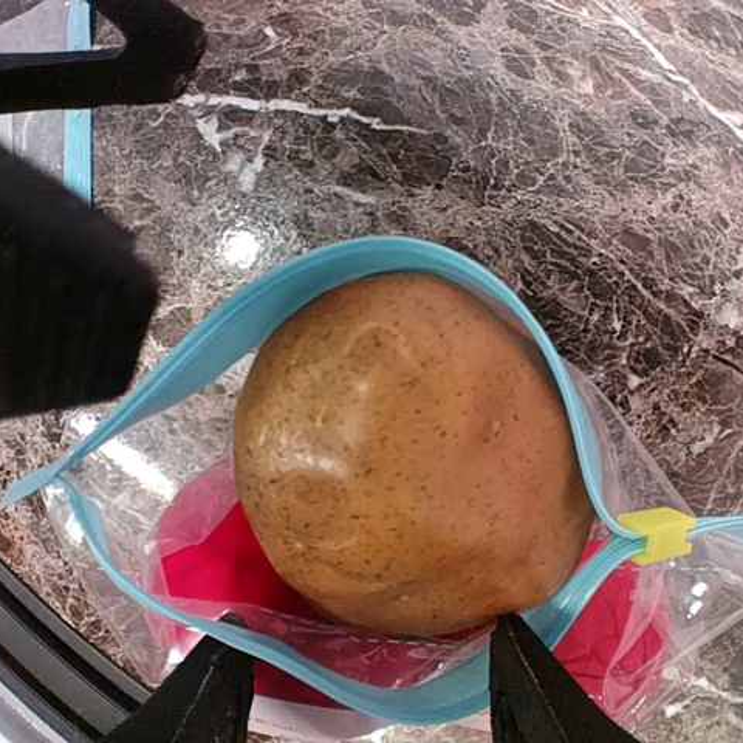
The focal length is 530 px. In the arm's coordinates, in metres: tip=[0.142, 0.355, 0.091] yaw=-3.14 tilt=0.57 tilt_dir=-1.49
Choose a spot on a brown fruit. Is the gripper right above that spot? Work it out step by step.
Brown fruit: pixel (409, 483)
Spot straight below the gripper: (371, 642)
Offset right in the image ~ 0.007 m
Offset up in the image ~ 0.033 m
Image right, in the arm's axes = (cos(yaw), sin(yaw)) = (cos(-3.14), sin(-3.14)) = (-1.000, -0.002)
Image up, in the arm's axes = (-sin(yaw), cos(yaw)) = (0.002, -1.000)
Move = offset right * image right + offset up * image up = 0.007 * (-1.000, -0.002) + 0.033 * (0.002, -1.000) = (-0.007, -0.033) m
New position = tip + move = (0.142, 0.355) + (-0.007, -0.033) = (0.135, 0.322) m
Distance to move = sqrt((-0.007)**2 + (-0.033)**2) = 0.034 m
Lined up (within 0.02 m)? 0.034 >= 0.02, so no
